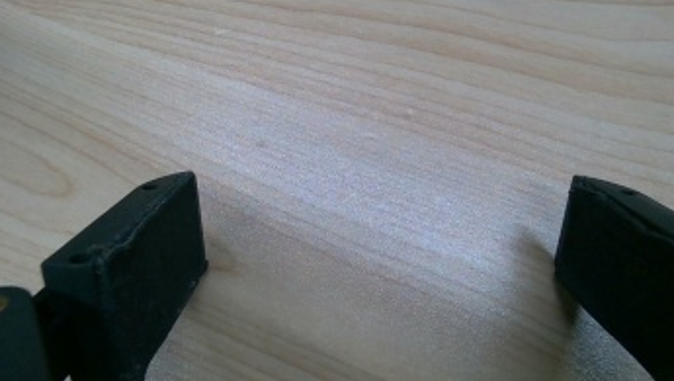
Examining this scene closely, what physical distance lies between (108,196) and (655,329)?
0.118m

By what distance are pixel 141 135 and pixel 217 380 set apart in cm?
6.7

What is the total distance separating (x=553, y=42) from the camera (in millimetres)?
129

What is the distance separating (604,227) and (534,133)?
0.147 ft

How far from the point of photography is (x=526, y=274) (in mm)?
98

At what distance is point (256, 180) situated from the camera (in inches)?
4.30

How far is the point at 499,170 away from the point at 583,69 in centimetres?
4.6

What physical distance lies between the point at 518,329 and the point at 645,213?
0.037 m

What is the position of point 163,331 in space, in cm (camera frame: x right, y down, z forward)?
(-3.0, 2.4, 7.3)

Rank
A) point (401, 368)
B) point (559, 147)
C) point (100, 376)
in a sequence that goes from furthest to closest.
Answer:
point (559, 147), point (401, 368), point (100, 376)

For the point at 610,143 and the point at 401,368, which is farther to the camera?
the point at 610,143

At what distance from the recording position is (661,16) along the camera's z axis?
0.133 m

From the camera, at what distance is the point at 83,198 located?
0.108 metres

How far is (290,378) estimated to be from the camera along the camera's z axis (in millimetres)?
89

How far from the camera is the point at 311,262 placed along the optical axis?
0.328ft

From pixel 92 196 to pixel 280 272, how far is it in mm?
53

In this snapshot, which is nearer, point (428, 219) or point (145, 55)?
point (428, 219)

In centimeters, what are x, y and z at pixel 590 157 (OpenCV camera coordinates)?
(6.7, -0.9, 11.1)

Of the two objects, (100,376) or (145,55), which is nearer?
(100,376)

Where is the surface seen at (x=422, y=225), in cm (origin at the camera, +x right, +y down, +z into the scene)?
(2.1, 0.9, 10.3)

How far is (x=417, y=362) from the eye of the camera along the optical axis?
90 mm

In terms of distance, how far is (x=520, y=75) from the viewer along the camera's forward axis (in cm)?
12.3

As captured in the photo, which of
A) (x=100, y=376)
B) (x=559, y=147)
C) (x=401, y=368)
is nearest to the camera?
(x=100, y=376)
